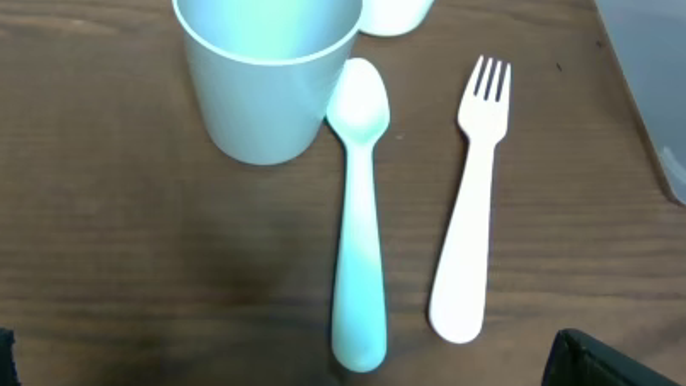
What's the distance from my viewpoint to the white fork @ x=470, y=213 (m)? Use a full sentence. The white fork @ x=470, y=213 lies at roughly 0.269 metres from the camera.
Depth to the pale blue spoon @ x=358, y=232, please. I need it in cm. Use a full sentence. Along the camera's viewing axis, the pale blue spoon @ x=358, y=232 is 25.3 centimetres out.
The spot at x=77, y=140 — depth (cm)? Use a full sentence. Measured from the camera, the spot at x=77, y=140 is 25.9 centimetres away.
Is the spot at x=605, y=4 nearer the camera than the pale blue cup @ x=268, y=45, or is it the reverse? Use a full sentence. The spot at x=605, y=4 and the pale blue cup @ x=268, y=45 differ in depth, and the closer of them is the pale blue cup @ x=268, y=45.
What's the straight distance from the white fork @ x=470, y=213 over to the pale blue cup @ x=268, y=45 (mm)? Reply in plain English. Straight-line distance, the white fork @ x=470, y=213 to the pale blue cup @ x=268, y=45: 127 millimetres.
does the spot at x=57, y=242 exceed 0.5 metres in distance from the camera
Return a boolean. false
